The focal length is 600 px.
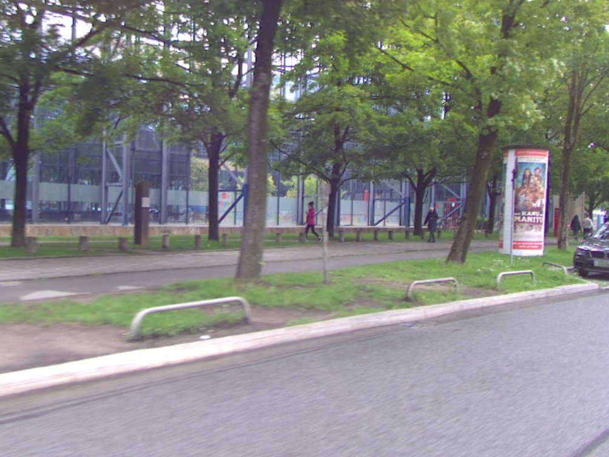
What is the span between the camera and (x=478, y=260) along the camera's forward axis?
1980 centimetres

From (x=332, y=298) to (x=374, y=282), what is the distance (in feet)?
8.59

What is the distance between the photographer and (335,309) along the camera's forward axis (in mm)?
9453

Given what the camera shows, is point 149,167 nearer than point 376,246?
No

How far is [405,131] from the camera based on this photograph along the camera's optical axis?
23769mm

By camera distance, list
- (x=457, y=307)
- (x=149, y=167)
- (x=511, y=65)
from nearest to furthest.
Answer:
(x=457, y=307) → (x=511, y=65) → (x=149, y=167)

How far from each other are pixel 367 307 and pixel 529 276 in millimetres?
7526

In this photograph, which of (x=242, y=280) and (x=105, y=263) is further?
(x=105, y=263)

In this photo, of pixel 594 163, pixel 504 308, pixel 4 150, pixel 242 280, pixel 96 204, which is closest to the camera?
pixel 242 280

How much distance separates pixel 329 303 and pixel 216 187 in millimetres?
12602

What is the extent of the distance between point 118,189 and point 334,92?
13.3 meters

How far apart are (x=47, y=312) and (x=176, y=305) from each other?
1848 mm

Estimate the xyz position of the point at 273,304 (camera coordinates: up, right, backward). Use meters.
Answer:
(-1.10, -0.48, -9.09)

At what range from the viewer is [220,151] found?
2142 cm

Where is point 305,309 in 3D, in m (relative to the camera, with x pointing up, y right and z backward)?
(-1.16, -0.01, -9.15)

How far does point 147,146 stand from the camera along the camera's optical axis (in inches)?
1217

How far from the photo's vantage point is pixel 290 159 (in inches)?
1129

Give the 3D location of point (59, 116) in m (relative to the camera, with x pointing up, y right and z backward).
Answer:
(4.02, -9.11, -21.21)

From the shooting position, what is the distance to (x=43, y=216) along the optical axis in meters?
27.9

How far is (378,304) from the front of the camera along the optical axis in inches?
406

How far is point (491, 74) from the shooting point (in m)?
16.6

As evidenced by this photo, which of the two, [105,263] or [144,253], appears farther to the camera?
[144,253]

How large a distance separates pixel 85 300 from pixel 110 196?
72.0 feet
